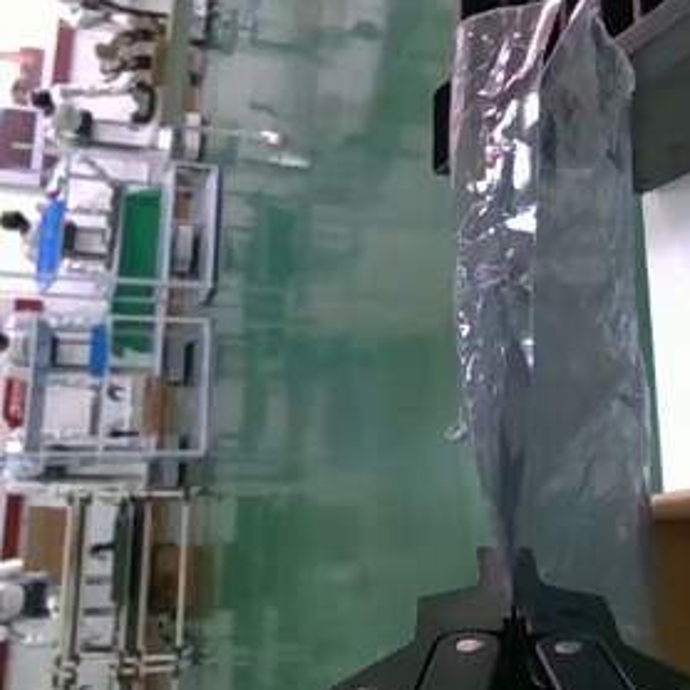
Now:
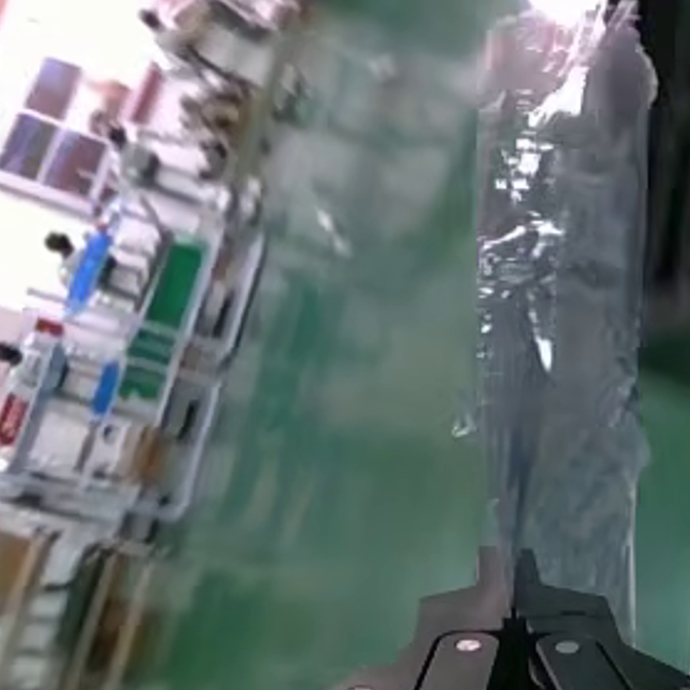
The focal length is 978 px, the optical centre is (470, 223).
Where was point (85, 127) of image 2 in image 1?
[9, 100]
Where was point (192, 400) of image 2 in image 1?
[187, 343]
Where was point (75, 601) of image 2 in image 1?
[124, 555]
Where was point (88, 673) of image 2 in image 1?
[152, 618]
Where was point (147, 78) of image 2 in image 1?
[59, 36]
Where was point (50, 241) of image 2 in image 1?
[5, 221]
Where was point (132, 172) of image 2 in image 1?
[68, 134]
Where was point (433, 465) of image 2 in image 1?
[427, 345]
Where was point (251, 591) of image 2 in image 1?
[287, 505]
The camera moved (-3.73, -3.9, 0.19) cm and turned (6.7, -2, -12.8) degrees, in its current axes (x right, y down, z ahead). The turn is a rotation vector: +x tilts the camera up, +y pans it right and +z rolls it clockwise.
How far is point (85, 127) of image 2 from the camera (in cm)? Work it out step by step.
Same point in image 1: (9, 100)
Lens distortion: small
With the camera's turn undone = (9, 100) rotated by (-6.7, 2, 12.8) degrees = (81, 123)
Disparity in x = 81 - 85 = -4 px, too small to triangulate
Estimated depth: about 758.0 cm
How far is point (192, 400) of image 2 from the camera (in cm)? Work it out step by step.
Same point in image 1: (187, 343)
Lens distortion: small
With the camera's turn undone = (187, 343) rotated by (-6.7, 2, 12.8) degrees = (186, 395)
Disparity in x = 186 - 192 = -6 px, too small to triangulate
Estimated depth: about 644.7 cm
